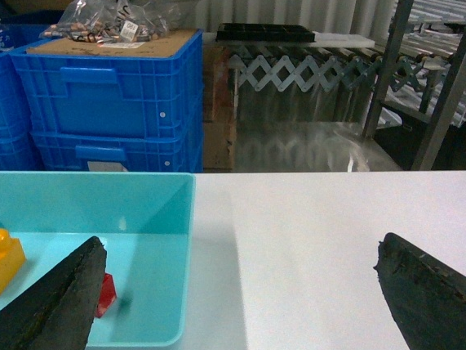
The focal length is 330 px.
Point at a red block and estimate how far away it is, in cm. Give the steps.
Location: (108, 294)
Edges: (103, 314), (112, 276)
Size in the image = √((112 - 103)² + (314 - 276)²) = 39 px
Actual size ≈ 4.2 cm
Distance from the camera = focal length × actual size / size in the image = 330 × 4.2 / 39 = 35.5 cm
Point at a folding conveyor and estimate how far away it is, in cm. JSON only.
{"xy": [311, 70], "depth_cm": 151.4}
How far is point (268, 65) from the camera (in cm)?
148.9
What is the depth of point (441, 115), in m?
0.966
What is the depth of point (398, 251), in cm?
9.2
